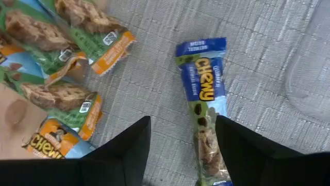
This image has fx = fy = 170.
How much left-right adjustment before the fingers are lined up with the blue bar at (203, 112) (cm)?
1.8 centimetres to the right
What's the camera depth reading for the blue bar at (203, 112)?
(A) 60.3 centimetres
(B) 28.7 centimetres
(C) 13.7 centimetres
C
